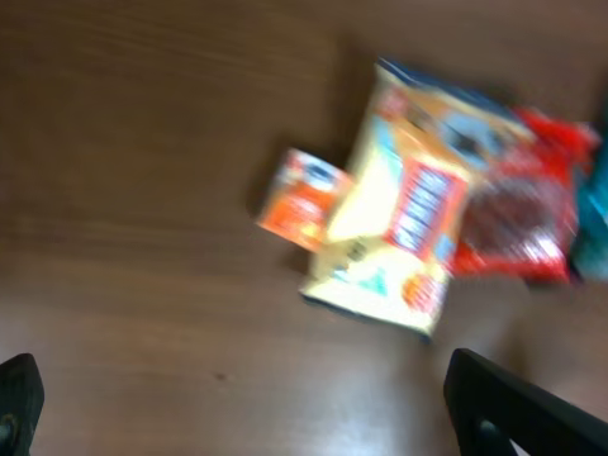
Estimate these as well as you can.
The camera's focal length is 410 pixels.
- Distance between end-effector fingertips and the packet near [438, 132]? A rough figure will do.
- 31 cm.
